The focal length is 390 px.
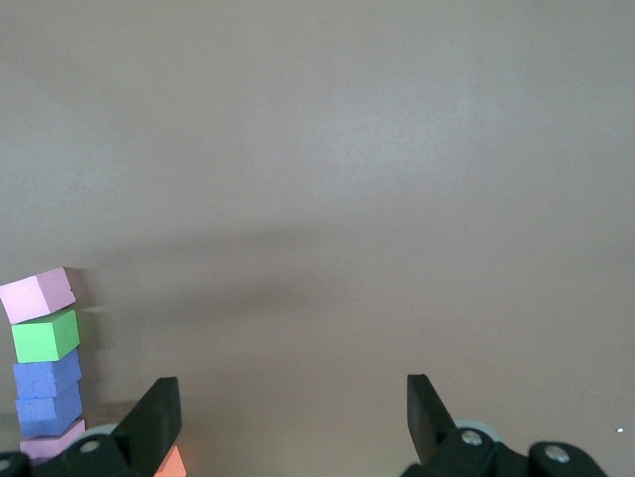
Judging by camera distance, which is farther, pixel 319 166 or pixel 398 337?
pixel 398 337

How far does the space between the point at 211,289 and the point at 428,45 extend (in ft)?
1.619

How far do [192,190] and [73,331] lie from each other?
30.2cm

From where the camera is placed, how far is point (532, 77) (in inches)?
22.04

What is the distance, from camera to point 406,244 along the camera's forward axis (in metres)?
0.602

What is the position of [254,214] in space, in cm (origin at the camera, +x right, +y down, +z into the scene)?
(-9.7, -3.7, 60.0)

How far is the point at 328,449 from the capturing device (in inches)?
25.93

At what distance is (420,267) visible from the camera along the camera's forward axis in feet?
1.992

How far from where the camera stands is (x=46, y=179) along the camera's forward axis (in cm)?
59.8

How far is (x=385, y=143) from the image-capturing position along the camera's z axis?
1.901ft

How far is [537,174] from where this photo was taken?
0.581m

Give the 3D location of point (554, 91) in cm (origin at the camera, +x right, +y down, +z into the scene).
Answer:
(34.9, -21.6, 56.2)

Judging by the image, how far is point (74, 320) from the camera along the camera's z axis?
626mm

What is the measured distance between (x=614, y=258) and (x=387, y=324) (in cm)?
37.0

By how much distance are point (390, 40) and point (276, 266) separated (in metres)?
0.376

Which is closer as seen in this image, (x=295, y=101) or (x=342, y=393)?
(x=295, y=101)

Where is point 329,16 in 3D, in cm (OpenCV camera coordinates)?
(1.7, -31.9, 55.3)

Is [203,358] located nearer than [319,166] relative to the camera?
No

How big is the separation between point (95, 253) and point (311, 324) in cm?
36.3

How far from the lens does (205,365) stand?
0.640 m
